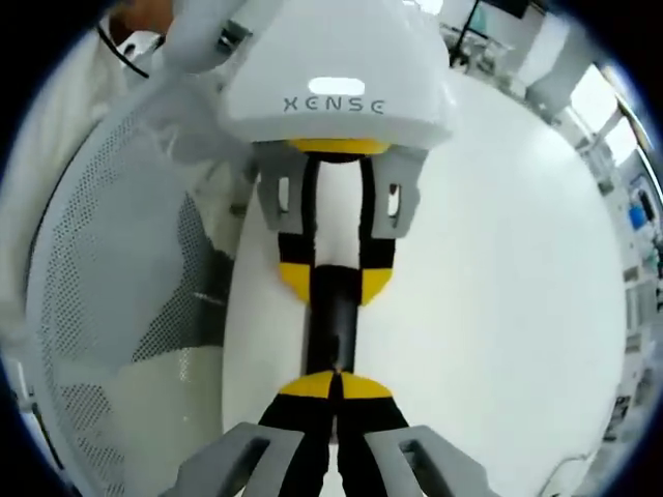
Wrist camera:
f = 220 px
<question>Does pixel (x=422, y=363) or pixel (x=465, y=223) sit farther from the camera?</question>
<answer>pixel (x=465, y=223)</answer>
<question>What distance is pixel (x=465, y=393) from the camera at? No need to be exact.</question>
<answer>172 millimetres</answer>
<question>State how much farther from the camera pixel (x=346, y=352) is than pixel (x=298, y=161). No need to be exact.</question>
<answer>62 millimetres</answer>
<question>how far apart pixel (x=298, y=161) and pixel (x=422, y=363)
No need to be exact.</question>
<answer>196 millimetres</answer>
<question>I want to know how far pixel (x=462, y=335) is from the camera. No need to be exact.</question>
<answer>188 millimetres</answer>
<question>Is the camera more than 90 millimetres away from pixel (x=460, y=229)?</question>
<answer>yes</answer>
